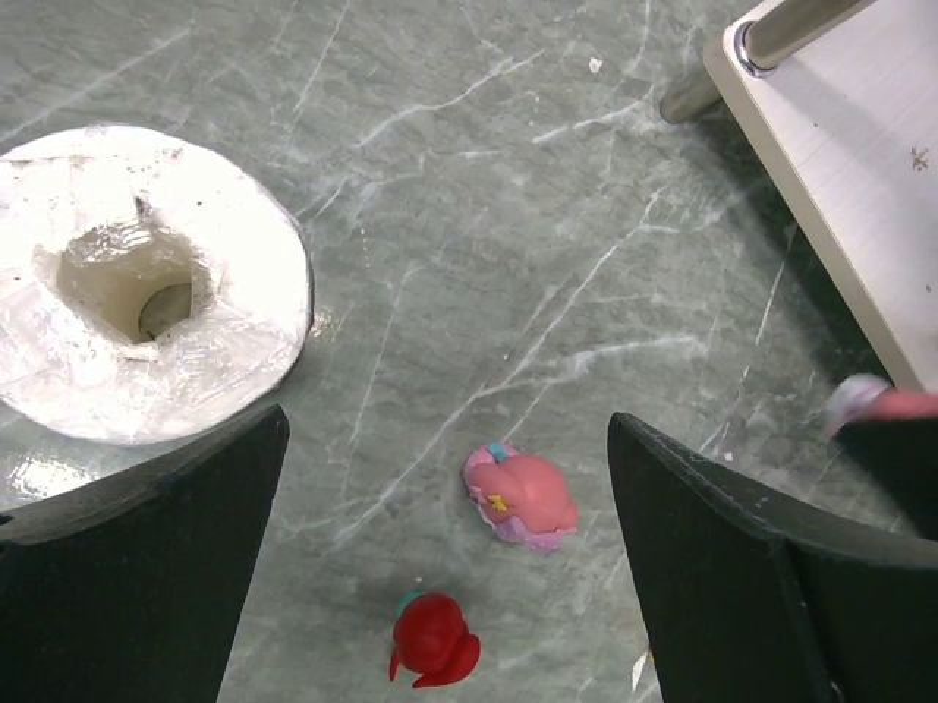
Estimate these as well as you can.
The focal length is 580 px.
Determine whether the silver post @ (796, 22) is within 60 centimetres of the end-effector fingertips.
yes
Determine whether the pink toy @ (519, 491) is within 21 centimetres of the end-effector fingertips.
yes
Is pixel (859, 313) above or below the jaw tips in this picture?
above
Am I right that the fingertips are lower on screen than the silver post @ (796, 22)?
yes
